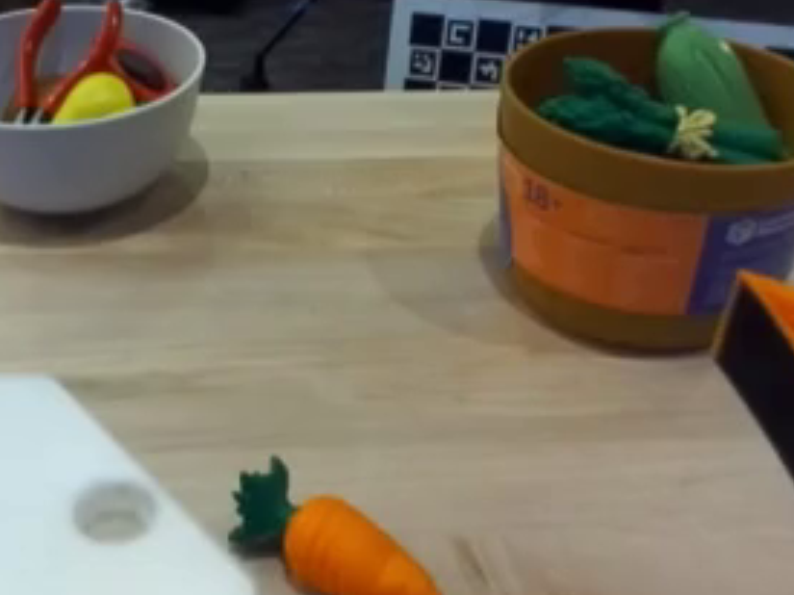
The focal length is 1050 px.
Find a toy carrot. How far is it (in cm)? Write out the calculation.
Position in the image: (350, 564)
Edges: (312, 588), (359, 515)
Size in the image = sqrt((359 - 312)^2 + (588 - 515)^2) = 87 px
Physical size ≈ 2.7 cm
Distance = focal length * physical size / size in the image = 1050 * 2.7 / 87 = 32.6 cm
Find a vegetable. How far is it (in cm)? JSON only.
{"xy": [703, 79], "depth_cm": 47.0}
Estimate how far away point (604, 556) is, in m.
0.364
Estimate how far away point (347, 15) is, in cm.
312.7
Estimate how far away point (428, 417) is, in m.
0.423
